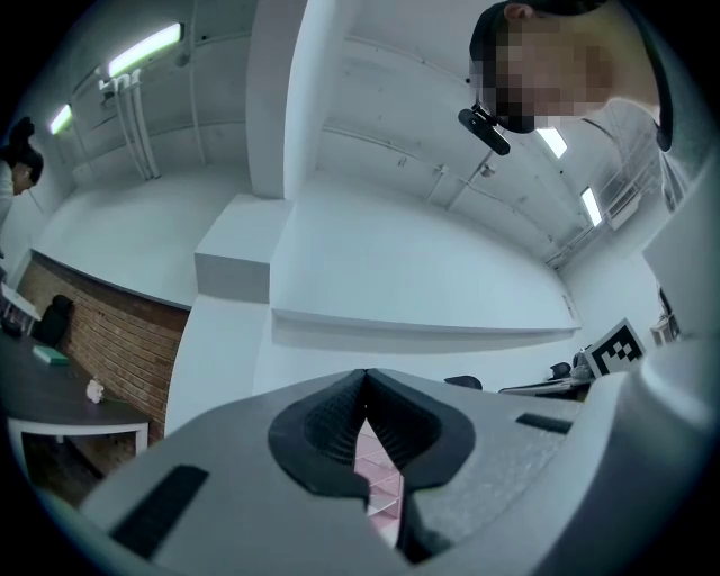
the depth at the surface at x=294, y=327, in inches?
36.2 in

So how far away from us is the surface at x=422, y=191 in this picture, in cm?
185.1 cm

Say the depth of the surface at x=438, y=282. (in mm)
1208 mm

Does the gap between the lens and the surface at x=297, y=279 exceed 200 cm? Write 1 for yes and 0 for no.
0

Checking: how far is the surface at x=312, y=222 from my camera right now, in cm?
117.2 cm

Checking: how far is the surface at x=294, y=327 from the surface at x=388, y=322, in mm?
540 mm

